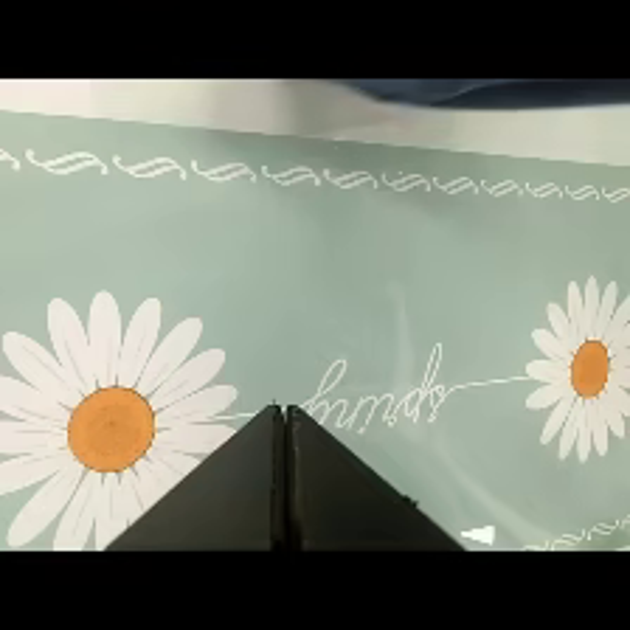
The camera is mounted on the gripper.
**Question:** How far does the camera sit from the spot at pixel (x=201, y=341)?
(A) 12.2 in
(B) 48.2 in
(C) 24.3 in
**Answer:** A

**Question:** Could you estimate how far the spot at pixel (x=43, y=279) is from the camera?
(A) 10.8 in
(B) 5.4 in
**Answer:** A

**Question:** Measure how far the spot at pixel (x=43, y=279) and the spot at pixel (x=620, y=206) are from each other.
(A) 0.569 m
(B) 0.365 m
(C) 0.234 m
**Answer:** B

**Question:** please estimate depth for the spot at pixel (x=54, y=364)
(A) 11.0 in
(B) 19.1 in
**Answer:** A

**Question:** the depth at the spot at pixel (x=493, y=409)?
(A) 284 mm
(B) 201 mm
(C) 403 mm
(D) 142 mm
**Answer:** C

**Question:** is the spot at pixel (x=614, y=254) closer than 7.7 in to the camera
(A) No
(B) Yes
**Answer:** A

